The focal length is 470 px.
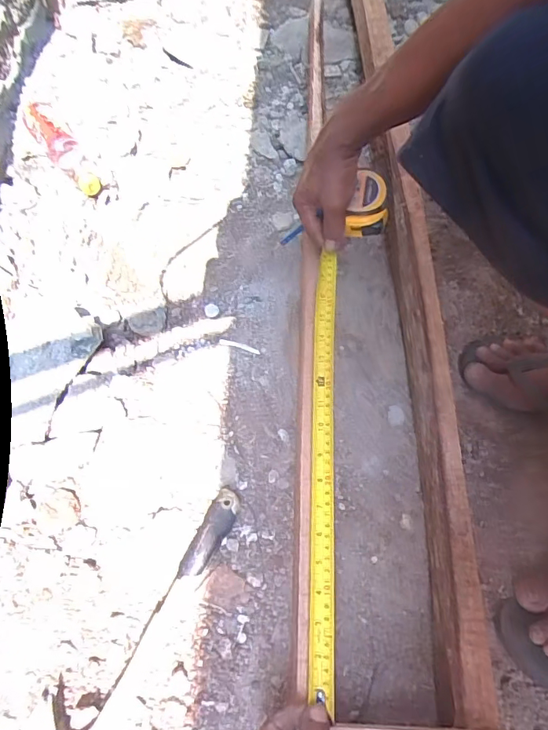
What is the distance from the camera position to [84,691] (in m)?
0.451

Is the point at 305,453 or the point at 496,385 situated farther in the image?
the point at 496,385

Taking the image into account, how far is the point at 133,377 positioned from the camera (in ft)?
1.952

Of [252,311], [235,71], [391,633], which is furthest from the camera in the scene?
[235,71]

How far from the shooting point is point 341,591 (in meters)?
0.493

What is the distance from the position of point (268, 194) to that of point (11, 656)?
2.198 feet

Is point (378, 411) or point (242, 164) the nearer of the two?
point (378, 411)

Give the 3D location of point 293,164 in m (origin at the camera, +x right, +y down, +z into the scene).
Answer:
(0.032, -0.329, 0.778)

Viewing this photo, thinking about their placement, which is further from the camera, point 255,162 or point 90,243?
point 255,162

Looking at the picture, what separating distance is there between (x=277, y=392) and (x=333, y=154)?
0.905 ft

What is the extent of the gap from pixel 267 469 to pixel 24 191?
569 millimetres

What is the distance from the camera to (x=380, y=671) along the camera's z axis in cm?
46.9

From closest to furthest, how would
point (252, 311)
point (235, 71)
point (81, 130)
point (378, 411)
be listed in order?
1. point (378, 411)
2. point (252, 311)
3. point (81, 130)
4. point (235, 71)

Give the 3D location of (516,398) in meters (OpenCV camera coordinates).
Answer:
(0.296, 0.041, 0.580)

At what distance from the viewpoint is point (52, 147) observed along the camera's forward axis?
685 mm

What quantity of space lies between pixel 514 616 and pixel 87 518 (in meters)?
0.466

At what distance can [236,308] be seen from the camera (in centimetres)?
65.0

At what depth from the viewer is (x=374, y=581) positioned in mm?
497

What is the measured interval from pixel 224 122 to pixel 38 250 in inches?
14.73

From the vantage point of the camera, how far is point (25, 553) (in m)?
0.490

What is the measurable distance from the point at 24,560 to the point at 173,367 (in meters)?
0.263

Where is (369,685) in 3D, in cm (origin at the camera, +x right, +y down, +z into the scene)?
(9.3, 31.2, 46.2)

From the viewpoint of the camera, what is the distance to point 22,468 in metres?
0.520
